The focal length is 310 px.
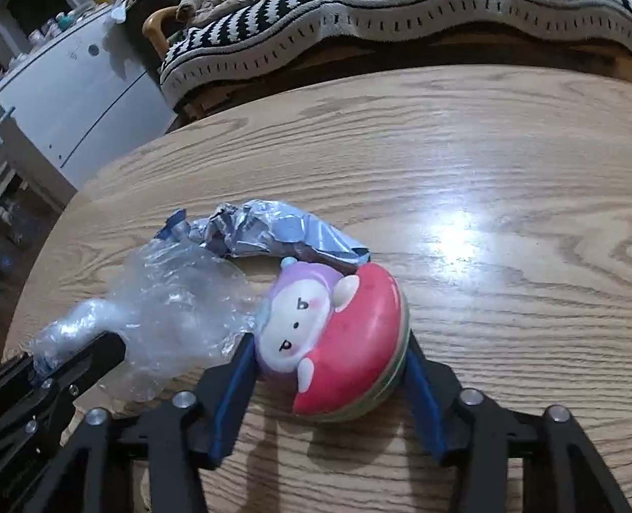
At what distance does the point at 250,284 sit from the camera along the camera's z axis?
17.6 cm

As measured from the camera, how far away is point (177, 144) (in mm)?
334

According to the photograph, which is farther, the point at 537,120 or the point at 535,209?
the point at 537,120

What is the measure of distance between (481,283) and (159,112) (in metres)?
1.70

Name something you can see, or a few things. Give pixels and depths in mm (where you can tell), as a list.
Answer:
- toy (342, 332): 98 mm
- white cabinet (73, 89)

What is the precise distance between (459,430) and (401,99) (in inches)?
9.42

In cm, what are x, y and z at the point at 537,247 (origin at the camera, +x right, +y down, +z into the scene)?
(11.0, -0.5, 12.6)

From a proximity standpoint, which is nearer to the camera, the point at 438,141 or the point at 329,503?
the point at 329,503

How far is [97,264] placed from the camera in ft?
0.87

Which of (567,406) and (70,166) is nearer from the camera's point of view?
(567,406)

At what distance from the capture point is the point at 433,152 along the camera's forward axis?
18.2 cm

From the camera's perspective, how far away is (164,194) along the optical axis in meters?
0.28

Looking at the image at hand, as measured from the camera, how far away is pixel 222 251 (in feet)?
0.58

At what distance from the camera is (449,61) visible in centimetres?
65.1

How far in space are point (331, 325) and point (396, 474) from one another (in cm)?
7.0

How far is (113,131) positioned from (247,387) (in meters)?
1.47

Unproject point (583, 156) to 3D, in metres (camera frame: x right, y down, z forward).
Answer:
(0.175, -0.068, 0.139)

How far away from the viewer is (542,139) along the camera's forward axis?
0.16 meters
